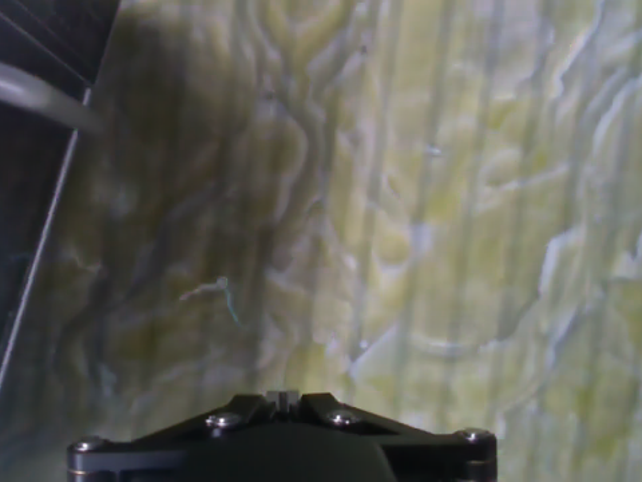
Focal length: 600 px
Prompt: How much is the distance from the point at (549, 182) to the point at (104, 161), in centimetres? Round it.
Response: 34 cm

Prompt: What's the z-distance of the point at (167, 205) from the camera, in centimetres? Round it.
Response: 45 cm

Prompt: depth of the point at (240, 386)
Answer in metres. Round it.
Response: 0.47 m

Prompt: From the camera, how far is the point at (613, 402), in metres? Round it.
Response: 0.51 m

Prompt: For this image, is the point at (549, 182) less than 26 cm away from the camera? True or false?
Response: false

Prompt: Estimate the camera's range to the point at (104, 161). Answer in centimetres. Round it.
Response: 44 cm

